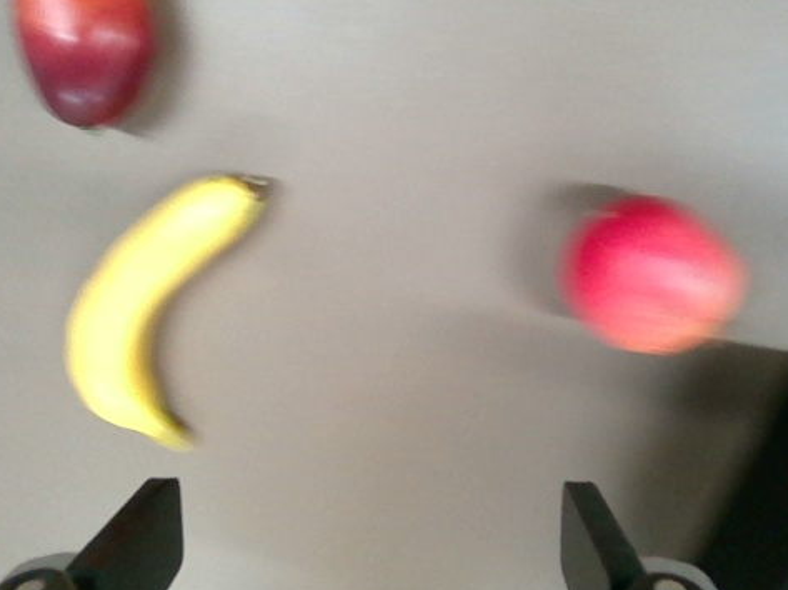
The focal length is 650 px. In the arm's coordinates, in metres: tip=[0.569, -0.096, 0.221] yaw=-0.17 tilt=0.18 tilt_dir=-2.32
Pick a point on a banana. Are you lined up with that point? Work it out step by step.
Banana: pixel (145, 309)
Going straight down, the gripper lands at: (432, 283)
Gap right in the image ≈ -0.167 m
Gap up in the image ≈ -0.009 m
Image right, in the arm's axes = (cos(yaw), sin(yaw)) = (cos(-0.17), sin(-0.17)) = (0.986, -0.169)
Image up, in the arm's axes = (-sin(yaw), cos(yaw)) = (0.169, 0.986)
Move = gap right × image right + gap up × image up = -0.167 × (0.986, -0.169) + (-0.009) × (0.169, 0.986) = (-0.166, 0.019) m
Goal = tip + move = (0.569, -0.096) + (-0.166, 0.019) = (0.403, -0.077) m
Distance to move = √((-0.166)² + 0.019²) = 0.167 m
Lined up (within 0.02 m)? 0.167 ≥ 0.02, so no
